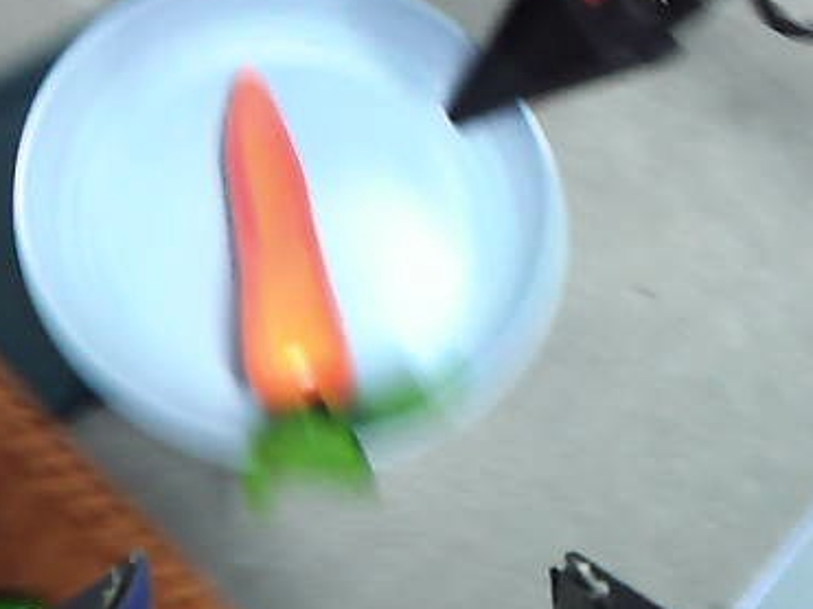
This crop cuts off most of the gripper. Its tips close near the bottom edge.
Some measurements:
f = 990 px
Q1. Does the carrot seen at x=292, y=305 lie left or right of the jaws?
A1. left

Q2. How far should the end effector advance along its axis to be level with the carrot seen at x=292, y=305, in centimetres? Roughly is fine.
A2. approx. 25cm

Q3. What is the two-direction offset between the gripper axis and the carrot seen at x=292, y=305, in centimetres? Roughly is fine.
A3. left by 2cm, then down by 3cm

